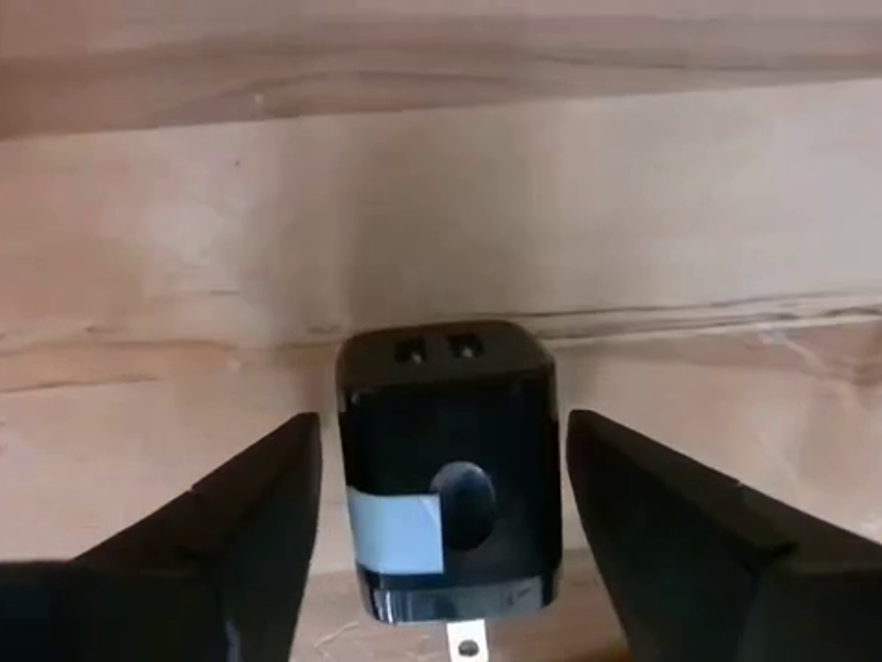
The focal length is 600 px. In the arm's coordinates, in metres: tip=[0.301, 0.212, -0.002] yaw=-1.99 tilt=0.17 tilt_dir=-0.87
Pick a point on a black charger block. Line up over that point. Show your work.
Black charger block: at (447, 467)
Going straight down, the gripper lands at: (460, 435)
Gap right in the image: about -0.006 m
Gap up in the image: about 0.004 m
Image right, in the arm's axes = (cos(yaw), sin(yaw)) = (cos(-1.99), sin(-1.99)) = (-0.407, -0.913)
Image up, in the arm's axes = (-sin(yaw), cos(yaw)) = (0.913, -0.407)
Move = gap right * image right + gap up * image up = -0.006 * (-0.407, -0.913) + 0.004 * (0.913, -0.407) = (0.006, 0.004) m
New position = tip + move = (0.301, 0.212) + (0.006, 0.004) = (0.307, 0.216) m
Length of the move = sqrt(0.006^2 + 0.004^2) = 0.007 m
Lined up to begin with (within 0.02 m)? 0.007 < 0.02, so yes
